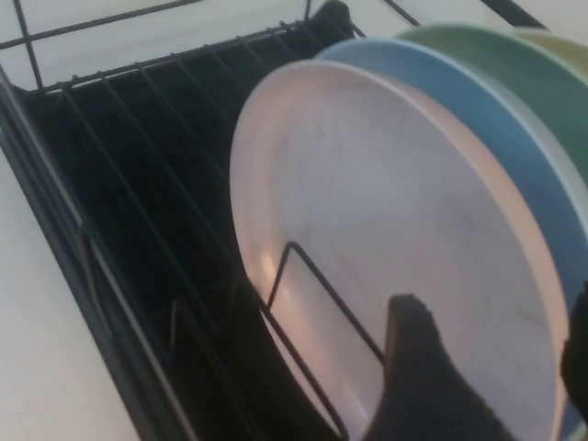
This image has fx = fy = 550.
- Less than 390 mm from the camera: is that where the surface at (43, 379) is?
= yes
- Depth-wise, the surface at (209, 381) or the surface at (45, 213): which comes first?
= surface at (209, 381)
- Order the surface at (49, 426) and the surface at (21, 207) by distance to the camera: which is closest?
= surface at (49, 426)
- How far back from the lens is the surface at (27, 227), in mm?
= 360
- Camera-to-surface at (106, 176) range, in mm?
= 360
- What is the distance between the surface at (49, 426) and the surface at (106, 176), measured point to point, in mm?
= 154
